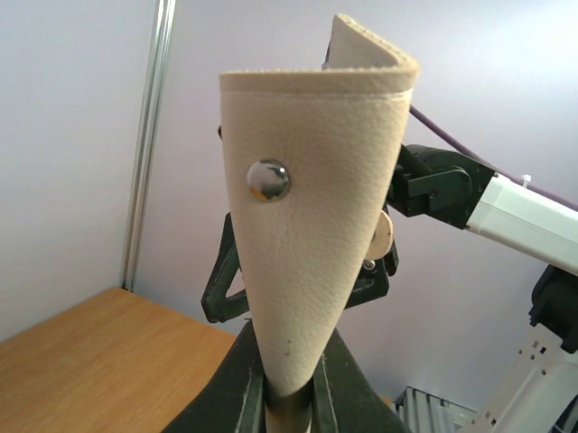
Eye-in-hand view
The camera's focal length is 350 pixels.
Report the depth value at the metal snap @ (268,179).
Depth: 4.7 centimeters.

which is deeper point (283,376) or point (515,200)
That's point (515,200).

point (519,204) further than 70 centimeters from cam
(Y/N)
N.

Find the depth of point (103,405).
Its depth is about 55.4 centimeters.

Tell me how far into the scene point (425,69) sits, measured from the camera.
It's 64.4 centimeters away.

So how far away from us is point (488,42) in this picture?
Somewhere near 61.0 centimeters.

